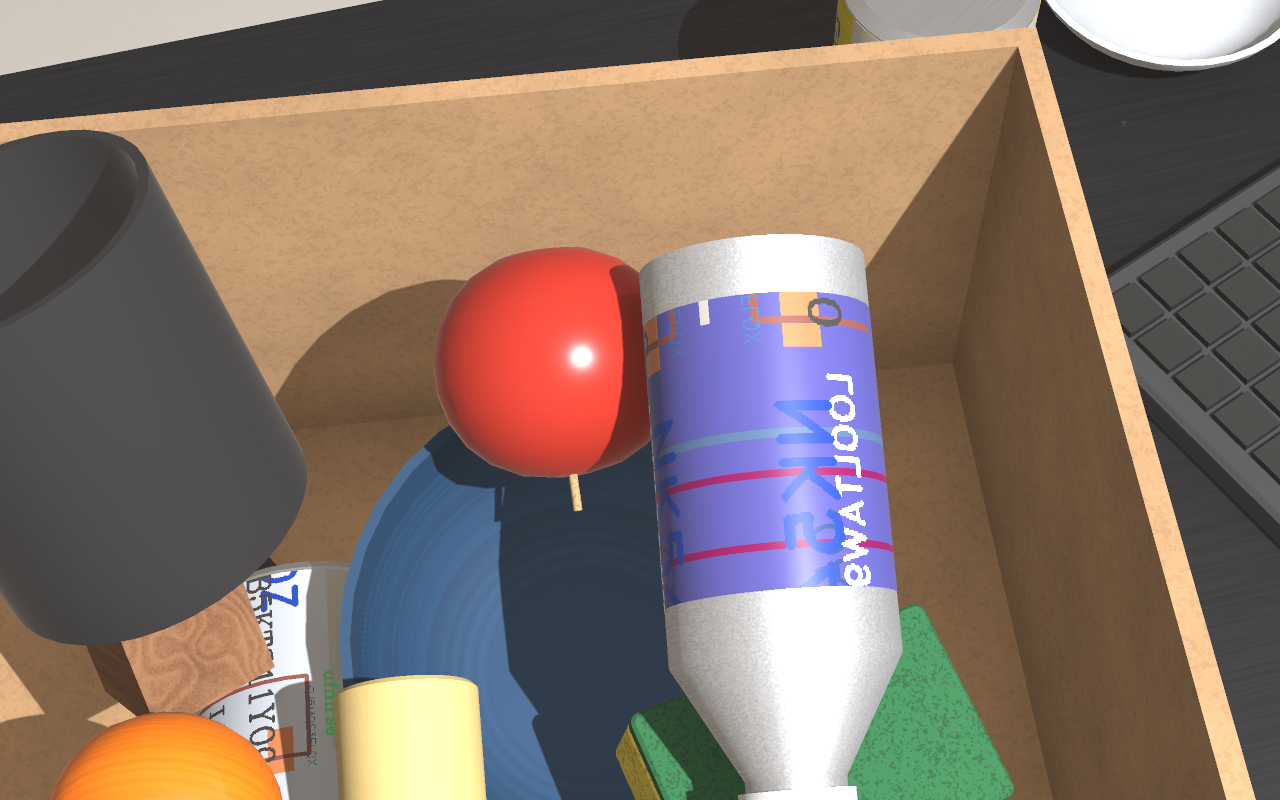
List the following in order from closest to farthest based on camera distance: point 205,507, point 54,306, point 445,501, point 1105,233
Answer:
point 54,306 < point 205,507 < point 445,501 < point 1105,233

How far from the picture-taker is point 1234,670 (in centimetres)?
69.7

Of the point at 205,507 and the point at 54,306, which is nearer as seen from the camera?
the point at 54,306

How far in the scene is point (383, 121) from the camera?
2.013 feet

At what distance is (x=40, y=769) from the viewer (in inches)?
26.76

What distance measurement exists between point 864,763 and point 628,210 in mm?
190

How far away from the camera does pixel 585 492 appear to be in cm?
66.1

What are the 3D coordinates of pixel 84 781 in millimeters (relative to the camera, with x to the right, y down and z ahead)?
(-142, 98, 546)

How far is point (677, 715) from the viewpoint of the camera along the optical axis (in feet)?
1.887

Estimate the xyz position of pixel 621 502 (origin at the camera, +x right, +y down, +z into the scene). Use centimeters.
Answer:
(-0.6, 3.2, 66.4)

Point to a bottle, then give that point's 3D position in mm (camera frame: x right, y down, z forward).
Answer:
(772, 503), at (33, 25, 526)

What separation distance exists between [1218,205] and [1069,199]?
21.7cm

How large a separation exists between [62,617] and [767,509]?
189 millimetres

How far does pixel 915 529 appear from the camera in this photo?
28.47 inches

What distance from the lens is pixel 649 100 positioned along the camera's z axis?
619mm

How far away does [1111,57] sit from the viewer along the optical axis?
2.749ft

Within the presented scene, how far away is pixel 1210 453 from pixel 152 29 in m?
1.355

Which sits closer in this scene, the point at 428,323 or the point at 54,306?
the point at 54,306
